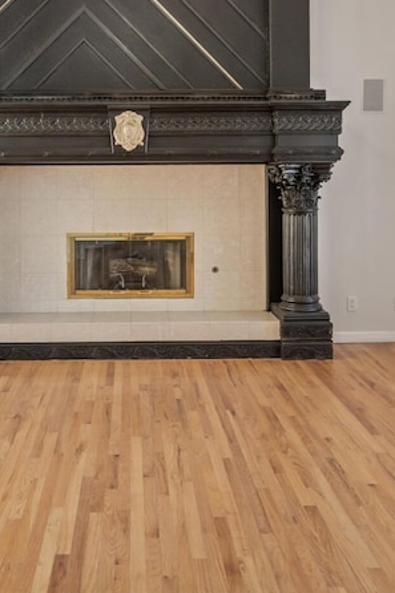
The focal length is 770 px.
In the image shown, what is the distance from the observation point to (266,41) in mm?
5974

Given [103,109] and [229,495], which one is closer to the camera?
[229,495]

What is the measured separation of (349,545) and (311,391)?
81.9 inches

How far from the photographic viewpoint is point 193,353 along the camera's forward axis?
19.3 ft

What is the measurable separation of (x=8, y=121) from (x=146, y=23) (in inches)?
53.1

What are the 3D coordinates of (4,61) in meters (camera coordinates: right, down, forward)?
(-1.51, -1.84, 5.79)

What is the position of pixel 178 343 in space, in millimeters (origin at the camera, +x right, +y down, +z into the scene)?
(-145, 335, 5879)

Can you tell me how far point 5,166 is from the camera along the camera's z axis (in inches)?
239

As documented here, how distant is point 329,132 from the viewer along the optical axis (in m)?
5.70

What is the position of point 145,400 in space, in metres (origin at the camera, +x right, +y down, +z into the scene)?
(-0.32, 0.61, 4.81)

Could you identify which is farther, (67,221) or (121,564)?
(67,221)

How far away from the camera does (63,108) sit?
18.2ft

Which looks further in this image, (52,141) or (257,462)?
(52,141)

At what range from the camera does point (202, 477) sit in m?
3.62

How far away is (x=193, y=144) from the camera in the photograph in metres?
5.76

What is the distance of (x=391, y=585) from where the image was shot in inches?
109

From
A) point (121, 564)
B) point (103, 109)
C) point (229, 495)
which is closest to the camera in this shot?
point (121, 564)

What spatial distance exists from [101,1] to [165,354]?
2762 millimetres

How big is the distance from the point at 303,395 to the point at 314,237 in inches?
56.7

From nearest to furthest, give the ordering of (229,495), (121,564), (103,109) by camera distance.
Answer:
(121,564)
(229,495)
(103,109)

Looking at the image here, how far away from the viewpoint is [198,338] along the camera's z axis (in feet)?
19.5

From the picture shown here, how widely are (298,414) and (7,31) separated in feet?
11.8

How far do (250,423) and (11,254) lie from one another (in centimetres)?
275
